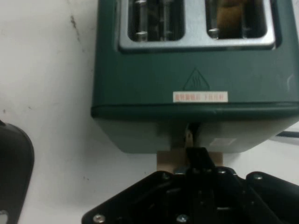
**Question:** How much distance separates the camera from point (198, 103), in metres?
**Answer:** 0.160 metres

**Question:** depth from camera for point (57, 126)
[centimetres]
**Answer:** 32.4 centimetres

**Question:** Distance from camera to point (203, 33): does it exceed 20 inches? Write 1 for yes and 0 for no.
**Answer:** 0

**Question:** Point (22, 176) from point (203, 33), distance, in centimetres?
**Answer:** 23.0 centimetres

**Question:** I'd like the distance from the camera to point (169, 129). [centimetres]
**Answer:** 18.5 centimetres

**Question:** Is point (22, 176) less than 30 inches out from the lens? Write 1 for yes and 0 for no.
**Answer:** 1

